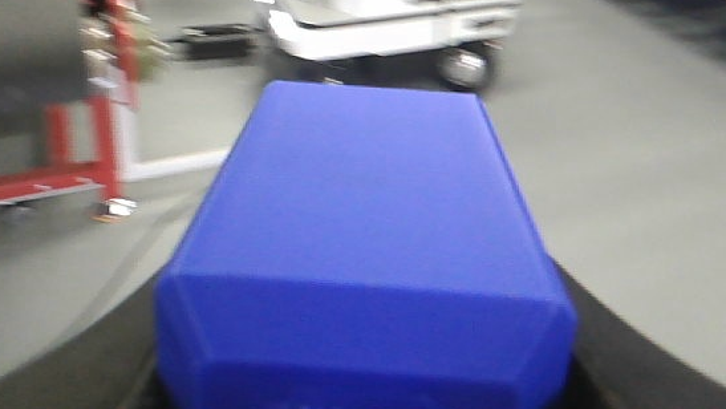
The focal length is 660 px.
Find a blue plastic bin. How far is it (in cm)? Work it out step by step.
Location: (365, 211)
Opposite edges: (166, 265), (554, 265)
Size in pixels = 554 - 166 = 388 px
True size: about 4.8 cm
Distance from the camera = focal length * true size / size in pixels = 660 * 4.8 / 388 = 8.2 cm
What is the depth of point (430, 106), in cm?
12.4
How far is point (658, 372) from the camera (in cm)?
8.0
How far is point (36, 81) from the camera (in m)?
0.69
